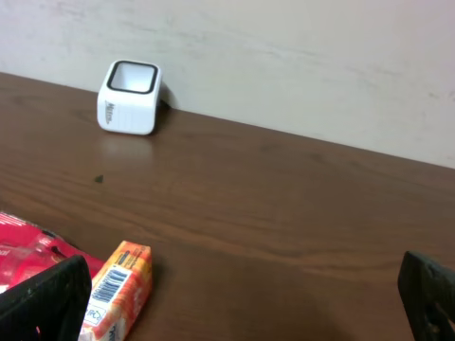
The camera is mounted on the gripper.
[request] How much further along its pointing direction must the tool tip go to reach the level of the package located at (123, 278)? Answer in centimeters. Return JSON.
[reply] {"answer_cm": 9.0}
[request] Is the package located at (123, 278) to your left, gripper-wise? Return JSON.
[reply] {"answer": true}
